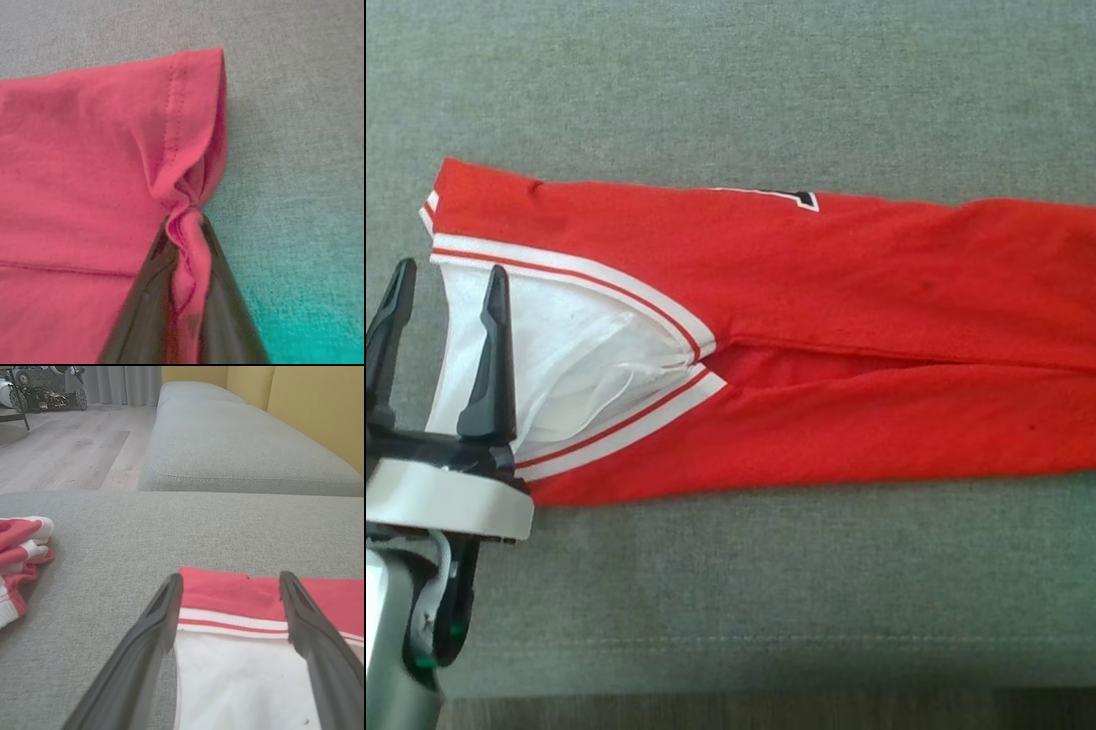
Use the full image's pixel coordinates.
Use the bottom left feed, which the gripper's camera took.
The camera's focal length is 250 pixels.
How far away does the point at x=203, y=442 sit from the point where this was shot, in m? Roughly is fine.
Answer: 0.62 meters.
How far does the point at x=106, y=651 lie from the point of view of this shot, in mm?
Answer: 161 millimeters.
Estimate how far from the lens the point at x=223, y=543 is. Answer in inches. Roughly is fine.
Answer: 10 inches.
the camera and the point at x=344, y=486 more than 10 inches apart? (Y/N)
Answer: Y.
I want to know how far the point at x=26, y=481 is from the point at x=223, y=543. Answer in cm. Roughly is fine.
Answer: 136 centimeters.
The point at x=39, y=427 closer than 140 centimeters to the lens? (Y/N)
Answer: N.
